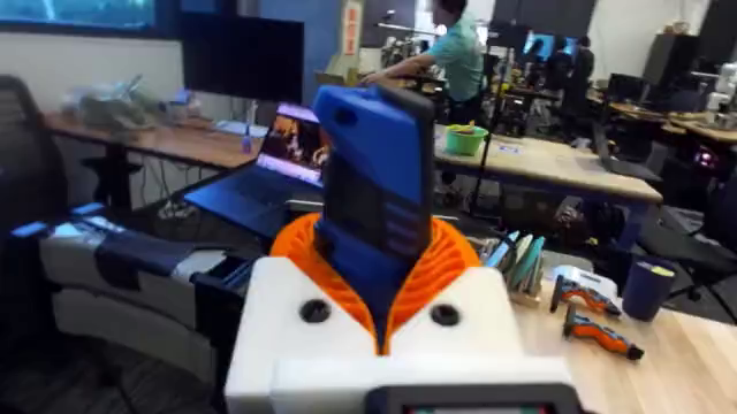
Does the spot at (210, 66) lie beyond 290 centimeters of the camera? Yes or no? No.
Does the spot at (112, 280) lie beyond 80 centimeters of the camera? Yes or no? No.
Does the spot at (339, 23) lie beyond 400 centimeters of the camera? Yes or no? No.
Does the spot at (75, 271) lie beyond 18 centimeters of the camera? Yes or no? Yes.
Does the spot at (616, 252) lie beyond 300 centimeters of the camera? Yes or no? No.
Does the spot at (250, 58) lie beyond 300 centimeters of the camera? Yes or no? No.
